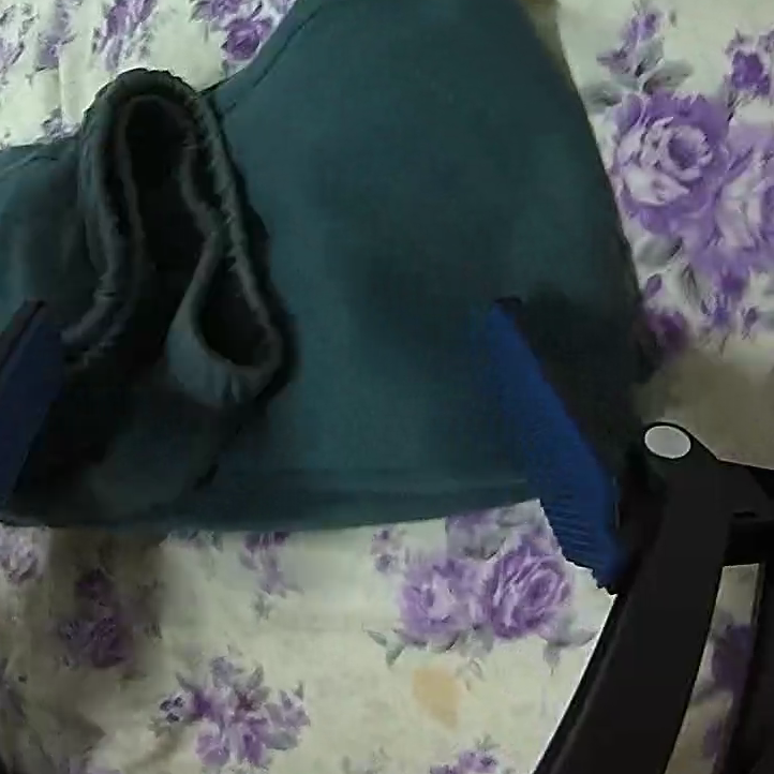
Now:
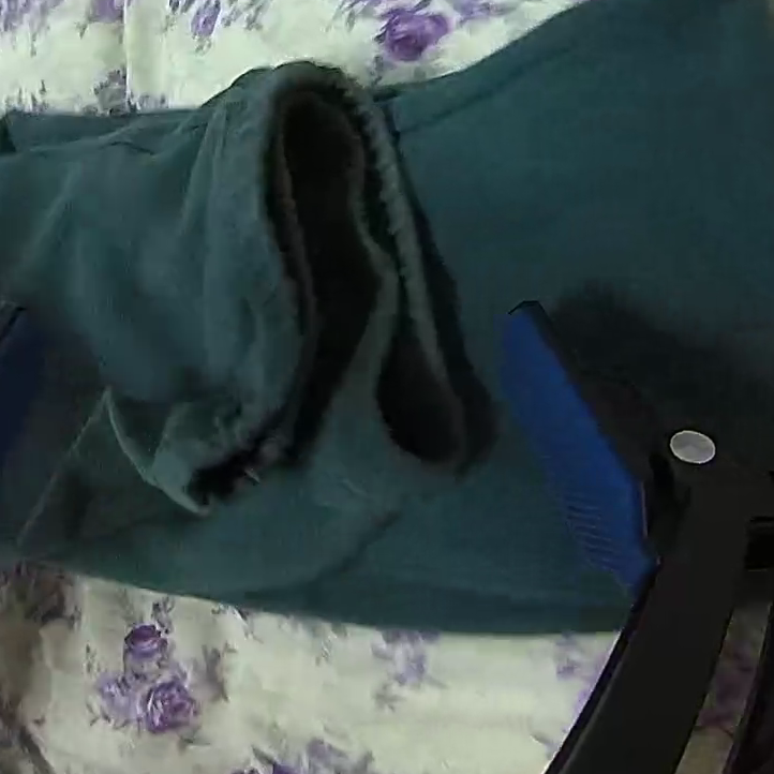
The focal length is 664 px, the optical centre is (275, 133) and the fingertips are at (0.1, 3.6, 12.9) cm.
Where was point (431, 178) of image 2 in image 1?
[245, 146]
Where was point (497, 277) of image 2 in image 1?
[297, 217]
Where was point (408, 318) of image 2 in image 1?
[229, 260]
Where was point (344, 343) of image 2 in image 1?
[178, 287]
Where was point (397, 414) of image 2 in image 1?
[218, 339]
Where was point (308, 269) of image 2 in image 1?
[140, 229]
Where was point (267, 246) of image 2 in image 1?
[103, 214]
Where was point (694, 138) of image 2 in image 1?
[425, 74]
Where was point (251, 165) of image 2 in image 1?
[92, 153]
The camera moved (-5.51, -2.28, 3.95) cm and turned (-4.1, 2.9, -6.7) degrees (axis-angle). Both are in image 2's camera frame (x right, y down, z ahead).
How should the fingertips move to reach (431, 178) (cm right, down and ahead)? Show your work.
Match in image 1: (245, 146)
Lens distortion: small
Without the rotation = (245, 146) rotated by (4.1, -2.9, 6.7) degrees = (213, 93)
Shift in x = 213 - 431 = -218 px
Pixels from centre = 213 - 275 = -62 px
Depth = (focal length * move right - pixels from centre * move ahead) / shift = (664 * (-5.51) - (-62) * 3.95) / (-218) = (-3658.64 - (-244.9)) / (-218) = -3413.74 / (-218) = 15.7 cm
Right of the camera = (x - centre x) * depth / focal length = (431 - 275) * 15.7 / 664 = 3.7 cm
Down from the camera = (y - centre y) * depth / focal length = (178 - 133) * 15.7 / 664 = 1.1 cm
Offset = (right, down, depth) - fingertips = (3.7, 1.1, 15.7) - (0.1, 3.6, 12.9) = (3.6, -2.5, 2.8) cm
If I closed now, would that point be between the fingertips? no
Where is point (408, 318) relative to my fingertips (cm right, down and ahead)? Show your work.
Match in image 1: (229, 260)
Lens distortion: small
Without the rotation = (229, 260) rotated by (4.1, -2.9, 6.7) degrees = (184, 204)
Shift in x = 184 - 408 = -224 px
Pixels from centre = 184 - 275 = -91 px
Depth = (focal length * move right - pixels from centre * move ahead) / shift = (664 * (-5.51) - (-91) * 3.95) / (-224) = (-3658.64 - (-359.45)) / (-224) = -3299.19 / (-224) = 14.7 cm
Right of the camera ≈ 3.1 cm
Down from the camera ≈ 4.3 cm
Offset = (right, down, depth) - fingertips = (3.1, 4.3, 14.7) - (0.1, 3.6, 12.9) = (3.0, 0.7, 1.8) cm
If I closed now, would that point be between the fingertips? no
